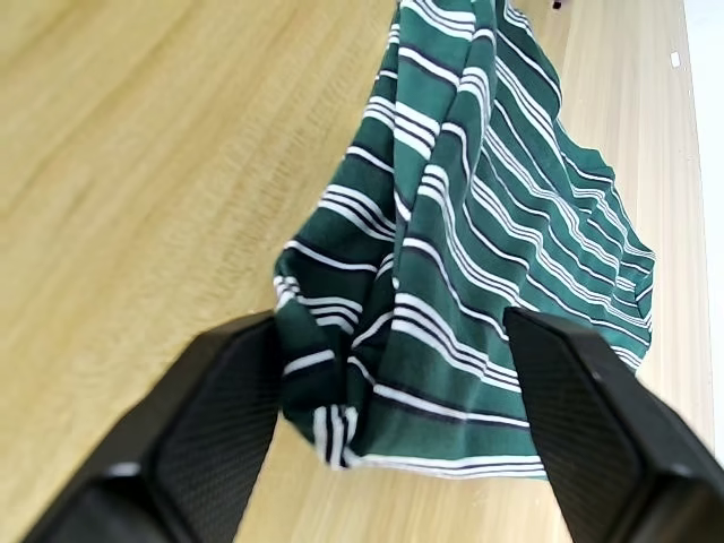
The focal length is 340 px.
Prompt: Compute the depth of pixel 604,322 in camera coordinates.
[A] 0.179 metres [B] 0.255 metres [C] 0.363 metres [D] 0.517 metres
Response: [B]

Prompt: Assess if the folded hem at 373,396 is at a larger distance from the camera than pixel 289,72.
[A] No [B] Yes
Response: [A]

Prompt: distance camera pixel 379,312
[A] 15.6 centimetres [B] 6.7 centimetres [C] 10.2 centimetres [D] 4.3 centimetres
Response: [C]

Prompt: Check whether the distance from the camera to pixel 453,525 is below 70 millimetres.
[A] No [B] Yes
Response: [A]

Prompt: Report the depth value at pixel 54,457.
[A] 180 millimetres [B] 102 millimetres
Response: [B]

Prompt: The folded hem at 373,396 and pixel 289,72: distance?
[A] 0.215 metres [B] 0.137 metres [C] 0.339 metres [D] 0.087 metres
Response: [B]

